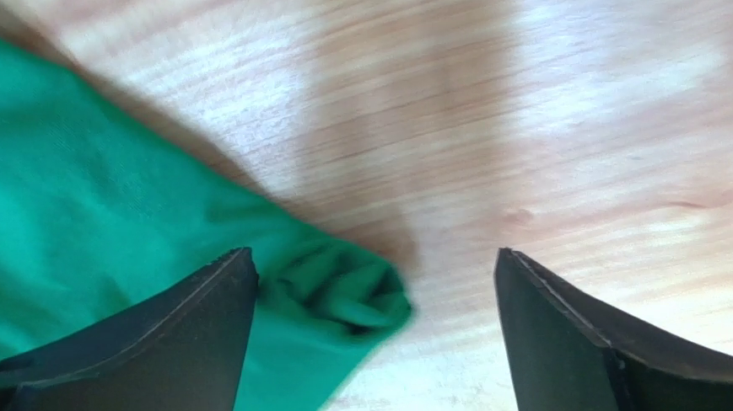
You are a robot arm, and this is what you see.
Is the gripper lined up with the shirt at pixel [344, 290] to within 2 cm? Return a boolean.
False
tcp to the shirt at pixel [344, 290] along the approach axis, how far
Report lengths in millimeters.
Roughly 13 mm.
